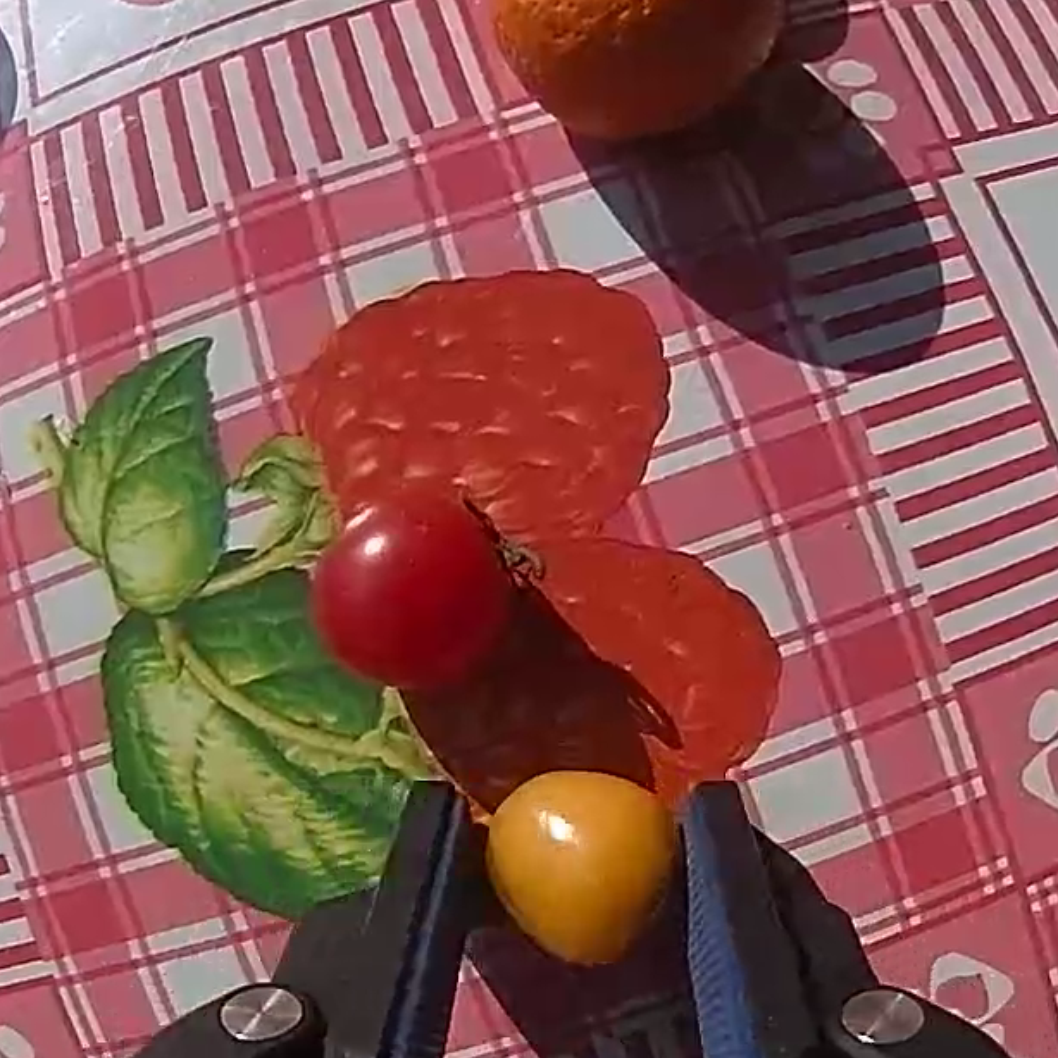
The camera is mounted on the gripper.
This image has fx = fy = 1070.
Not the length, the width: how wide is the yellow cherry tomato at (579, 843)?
My estimate is 0.020 m.
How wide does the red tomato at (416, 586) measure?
Approximately 0.021 m.
